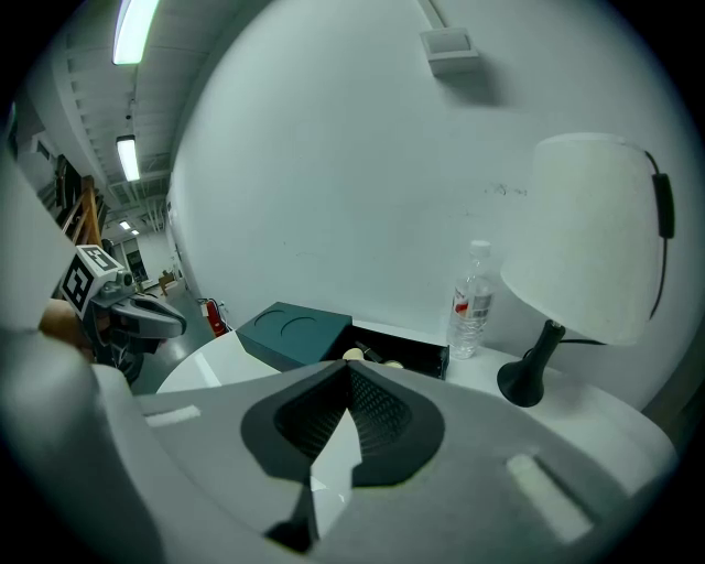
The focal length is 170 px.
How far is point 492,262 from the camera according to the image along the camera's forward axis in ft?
0.797

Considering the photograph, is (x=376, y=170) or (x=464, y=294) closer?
(x=464, y=294)

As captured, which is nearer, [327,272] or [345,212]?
[345,212]

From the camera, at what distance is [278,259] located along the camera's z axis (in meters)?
0.575

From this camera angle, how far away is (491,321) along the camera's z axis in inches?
10.63

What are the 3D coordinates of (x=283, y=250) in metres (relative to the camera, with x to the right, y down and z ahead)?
(-0.227, -0.096, 0.540)

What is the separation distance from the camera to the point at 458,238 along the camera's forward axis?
264mm

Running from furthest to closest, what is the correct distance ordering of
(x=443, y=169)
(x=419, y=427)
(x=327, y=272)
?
(x=327, y=272), (x=443, y=169), (x=419, y=427)

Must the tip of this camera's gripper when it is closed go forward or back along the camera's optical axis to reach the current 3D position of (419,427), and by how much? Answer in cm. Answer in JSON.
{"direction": "back", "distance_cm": 6.5}

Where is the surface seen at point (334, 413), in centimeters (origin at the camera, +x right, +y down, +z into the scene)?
(-1.0, 8.1, 8.3)

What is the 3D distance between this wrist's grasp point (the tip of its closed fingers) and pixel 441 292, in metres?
0.286

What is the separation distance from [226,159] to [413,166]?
82.9 cm

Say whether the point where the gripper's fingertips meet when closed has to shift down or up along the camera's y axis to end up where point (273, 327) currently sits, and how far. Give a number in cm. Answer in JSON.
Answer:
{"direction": "down", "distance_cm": 5.8}

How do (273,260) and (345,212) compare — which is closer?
(345,212)

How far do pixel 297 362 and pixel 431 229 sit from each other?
0.335m

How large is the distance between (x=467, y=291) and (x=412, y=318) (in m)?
0.162

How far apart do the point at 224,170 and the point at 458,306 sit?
103.5 cm

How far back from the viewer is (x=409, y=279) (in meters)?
0.345

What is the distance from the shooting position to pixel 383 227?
1.097ft

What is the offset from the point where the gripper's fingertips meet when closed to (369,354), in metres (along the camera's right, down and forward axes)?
(0.044, 0.094, 0.199)

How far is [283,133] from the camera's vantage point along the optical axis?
0.367 m

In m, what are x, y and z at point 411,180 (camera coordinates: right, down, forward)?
(0.112, -0.182, 0.271)

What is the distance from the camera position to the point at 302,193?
413mm

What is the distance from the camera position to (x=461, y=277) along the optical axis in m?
0.284

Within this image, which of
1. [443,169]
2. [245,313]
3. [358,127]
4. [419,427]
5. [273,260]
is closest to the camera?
[419,427]

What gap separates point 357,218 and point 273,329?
0.309m

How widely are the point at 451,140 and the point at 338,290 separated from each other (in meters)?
0.424
